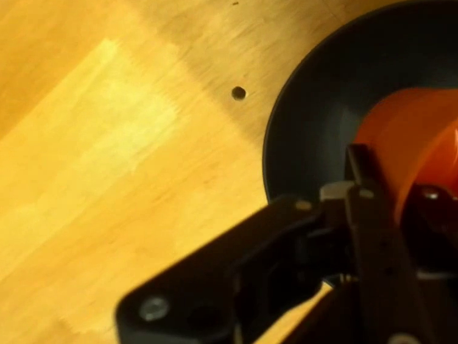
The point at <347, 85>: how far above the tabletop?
2.4 centimeters
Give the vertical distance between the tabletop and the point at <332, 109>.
2.2 centimeters
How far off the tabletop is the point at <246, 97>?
0.0 centimeters
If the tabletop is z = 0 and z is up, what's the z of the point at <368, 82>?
2.0 centimeters
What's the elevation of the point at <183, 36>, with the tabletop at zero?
0.0 centimeters
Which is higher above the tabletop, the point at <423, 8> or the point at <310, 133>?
the point at <423, 8>
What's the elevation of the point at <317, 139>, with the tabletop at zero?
2.5 centimeters
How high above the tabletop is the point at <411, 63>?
2.0 centimeters
